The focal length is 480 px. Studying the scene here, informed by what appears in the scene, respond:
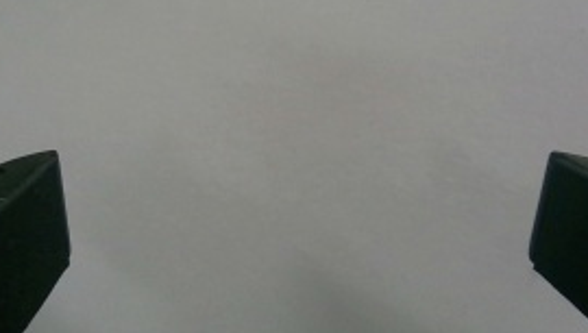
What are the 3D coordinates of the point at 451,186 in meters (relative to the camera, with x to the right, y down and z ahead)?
(0.055, 0.007, 0.171)

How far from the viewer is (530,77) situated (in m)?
0.19

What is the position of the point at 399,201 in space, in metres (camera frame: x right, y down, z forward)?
(0.036, 0.012, 0.168)

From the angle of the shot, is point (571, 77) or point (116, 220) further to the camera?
point (571, 77)

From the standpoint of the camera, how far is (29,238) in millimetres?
74

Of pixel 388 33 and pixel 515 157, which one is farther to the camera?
pixel 388 33

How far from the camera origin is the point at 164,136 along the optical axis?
0.18 m

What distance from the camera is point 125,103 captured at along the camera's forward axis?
18.5 centimetres

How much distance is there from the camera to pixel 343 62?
0.644 ft

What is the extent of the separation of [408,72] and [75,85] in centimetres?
13.7

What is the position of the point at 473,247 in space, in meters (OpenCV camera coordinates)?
(0.058, 0.026, 0.161)

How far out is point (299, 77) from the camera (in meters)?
0.19

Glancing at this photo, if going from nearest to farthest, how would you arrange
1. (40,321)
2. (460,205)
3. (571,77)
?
(40,321), (460,205), (571,77)

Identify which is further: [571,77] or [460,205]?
[571,77]

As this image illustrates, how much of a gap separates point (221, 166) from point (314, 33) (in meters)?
0.07

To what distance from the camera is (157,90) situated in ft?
0.62

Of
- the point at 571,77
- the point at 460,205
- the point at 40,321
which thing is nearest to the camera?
the point at 40,321

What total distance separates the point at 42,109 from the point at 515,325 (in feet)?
0.61

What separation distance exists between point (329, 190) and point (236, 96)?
0.176ft

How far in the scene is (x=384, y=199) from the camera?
6.63 inches

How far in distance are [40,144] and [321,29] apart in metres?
0.12

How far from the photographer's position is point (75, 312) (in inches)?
5.80

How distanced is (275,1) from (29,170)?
0.16 m
